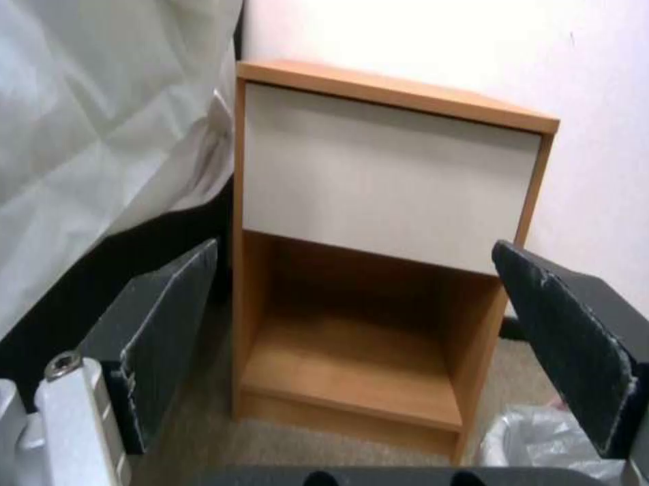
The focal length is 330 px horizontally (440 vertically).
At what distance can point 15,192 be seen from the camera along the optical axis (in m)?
0.158

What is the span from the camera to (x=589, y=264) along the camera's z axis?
0.787 metres

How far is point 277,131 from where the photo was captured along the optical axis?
0.421 m

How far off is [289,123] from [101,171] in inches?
9.53

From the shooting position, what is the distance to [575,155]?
2.351 ft

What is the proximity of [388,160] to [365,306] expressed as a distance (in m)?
0.372

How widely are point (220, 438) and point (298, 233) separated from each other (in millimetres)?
296

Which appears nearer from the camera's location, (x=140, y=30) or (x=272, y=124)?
(x=140, y=30)

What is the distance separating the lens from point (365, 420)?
0.562m

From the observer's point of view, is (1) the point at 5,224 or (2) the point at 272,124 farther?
(2) the point at 272,124

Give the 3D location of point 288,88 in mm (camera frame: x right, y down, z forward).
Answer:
(-44, -142, 403)

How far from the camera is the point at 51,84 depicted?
0.545 ft

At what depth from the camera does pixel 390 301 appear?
2.522 ft

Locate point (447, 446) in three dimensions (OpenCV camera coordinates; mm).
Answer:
(210, 261, 562)

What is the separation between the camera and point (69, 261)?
0.620 feet

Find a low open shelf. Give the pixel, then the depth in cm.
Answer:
[352, 368], 60.2 cm

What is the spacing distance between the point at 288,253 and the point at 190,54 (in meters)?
0.535

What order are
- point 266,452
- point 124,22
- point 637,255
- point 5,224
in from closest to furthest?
1. point 5,224
2. point 124,22
3. point 266,452
4. point 637,255
